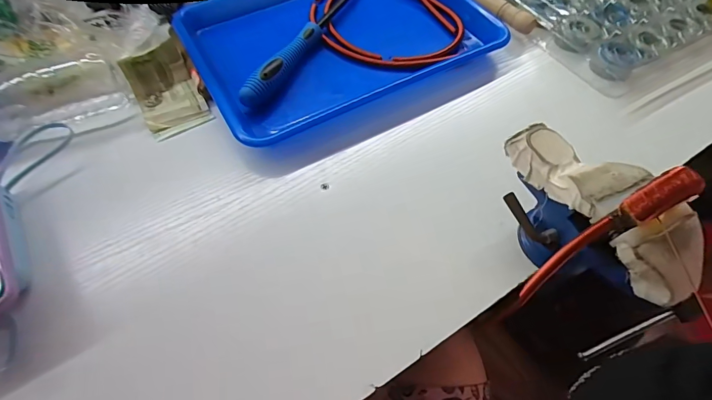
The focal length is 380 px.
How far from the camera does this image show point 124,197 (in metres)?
0.455

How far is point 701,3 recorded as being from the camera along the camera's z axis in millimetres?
478

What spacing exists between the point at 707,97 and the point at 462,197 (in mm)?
298

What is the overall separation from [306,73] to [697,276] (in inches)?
15.21

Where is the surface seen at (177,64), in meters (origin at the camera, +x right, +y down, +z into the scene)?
(-0.206, -0.156, 0.443)

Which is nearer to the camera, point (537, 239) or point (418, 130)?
point (537, 239)

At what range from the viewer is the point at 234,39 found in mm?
514

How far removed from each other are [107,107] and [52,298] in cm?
20.4

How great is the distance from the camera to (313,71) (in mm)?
442

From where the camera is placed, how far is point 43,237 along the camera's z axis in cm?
35.2

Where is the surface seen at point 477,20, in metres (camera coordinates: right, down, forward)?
(0.149, -0.220, 0.472)

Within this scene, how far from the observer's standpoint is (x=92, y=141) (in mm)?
422

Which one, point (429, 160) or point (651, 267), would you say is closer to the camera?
point (651, 267)

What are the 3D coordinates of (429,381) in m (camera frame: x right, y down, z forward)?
(0.072, 0.178, 0.375)

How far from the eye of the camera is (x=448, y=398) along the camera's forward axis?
1.213 feet

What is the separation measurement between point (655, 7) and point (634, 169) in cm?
36.5

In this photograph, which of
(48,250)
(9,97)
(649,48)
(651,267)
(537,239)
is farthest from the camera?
(649,48)

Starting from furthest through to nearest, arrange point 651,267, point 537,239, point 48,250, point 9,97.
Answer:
point 9,97 → point 48,250 → point 537,239 → point 651,267

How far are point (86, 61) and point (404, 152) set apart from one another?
1.054 ft

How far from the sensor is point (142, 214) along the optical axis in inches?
18.36

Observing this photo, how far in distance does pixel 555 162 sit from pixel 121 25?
1.656ft

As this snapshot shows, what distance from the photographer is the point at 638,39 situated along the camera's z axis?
1.458 feet

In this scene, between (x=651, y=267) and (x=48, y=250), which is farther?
(x=48, y=250)
